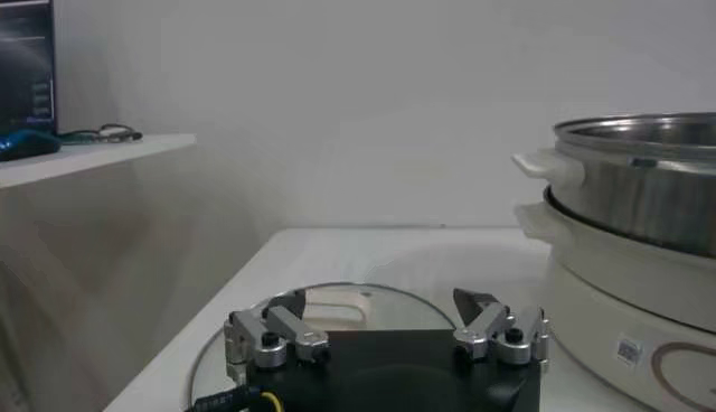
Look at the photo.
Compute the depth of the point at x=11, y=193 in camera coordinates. Approximately 0.840 meters.
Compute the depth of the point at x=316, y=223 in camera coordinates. Approximately 0.763 meters.
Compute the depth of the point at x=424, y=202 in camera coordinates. Approximately 0.720 meters.
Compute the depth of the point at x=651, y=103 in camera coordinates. Approximately 0.616 meters.
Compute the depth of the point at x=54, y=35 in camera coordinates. Approximately 0.683 meters.
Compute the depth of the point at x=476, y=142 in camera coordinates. Approximately 0.675 meters.
